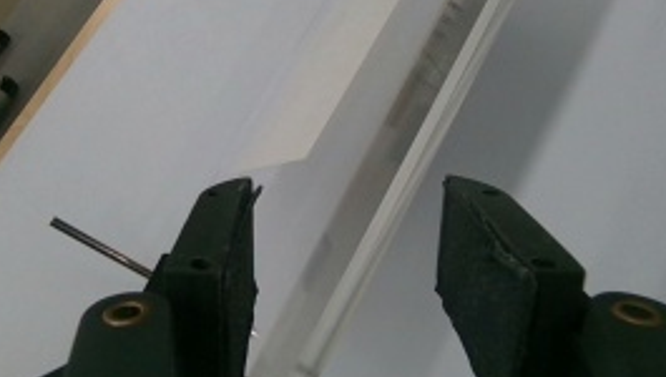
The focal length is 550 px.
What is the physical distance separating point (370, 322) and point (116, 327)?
0.638ft

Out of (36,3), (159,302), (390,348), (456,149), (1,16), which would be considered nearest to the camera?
(159,302)

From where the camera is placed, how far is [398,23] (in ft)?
1.080

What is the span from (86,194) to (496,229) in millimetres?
355

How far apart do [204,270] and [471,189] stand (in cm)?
4.9

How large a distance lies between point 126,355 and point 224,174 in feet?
0.901

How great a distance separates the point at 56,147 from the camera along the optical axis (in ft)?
1.381

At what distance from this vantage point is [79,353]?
6.1cm

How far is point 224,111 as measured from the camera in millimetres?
357

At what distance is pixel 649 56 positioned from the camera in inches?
10.11

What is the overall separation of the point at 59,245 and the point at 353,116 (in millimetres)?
223

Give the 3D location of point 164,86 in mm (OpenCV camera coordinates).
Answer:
(-125, -76, 397)

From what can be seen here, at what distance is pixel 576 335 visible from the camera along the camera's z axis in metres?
0.074

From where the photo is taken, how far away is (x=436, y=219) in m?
0.261

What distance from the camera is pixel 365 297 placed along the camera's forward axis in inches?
10.06

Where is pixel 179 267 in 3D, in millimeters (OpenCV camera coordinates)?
(-21, 11, 73)

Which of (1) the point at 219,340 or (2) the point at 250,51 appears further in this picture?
(2) the point at 250,51

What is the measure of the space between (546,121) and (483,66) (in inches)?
1.89

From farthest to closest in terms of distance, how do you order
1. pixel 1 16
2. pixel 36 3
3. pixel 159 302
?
1. pixel 36 3
2. pixel 1 16
3. pixel 159 302

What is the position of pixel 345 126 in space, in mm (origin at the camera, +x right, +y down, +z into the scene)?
(6, -34, 308)

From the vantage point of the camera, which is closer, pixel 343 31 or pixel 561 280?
pixel 561 280

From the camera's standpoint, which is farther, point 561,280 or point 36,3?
point 36,3

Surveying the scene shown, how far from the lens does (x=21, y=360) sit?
328 millimetres
